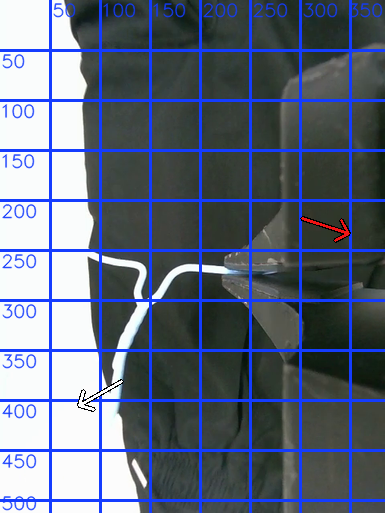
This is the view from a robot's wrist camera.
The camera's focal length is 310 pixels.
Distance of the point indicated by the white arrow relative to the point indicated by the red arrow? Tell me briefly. I get 32.1 cm.
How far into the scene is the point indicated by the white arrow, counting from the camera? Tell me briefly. Maybe 29.0 cm.
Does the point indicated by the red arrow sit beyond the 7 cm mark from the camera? no
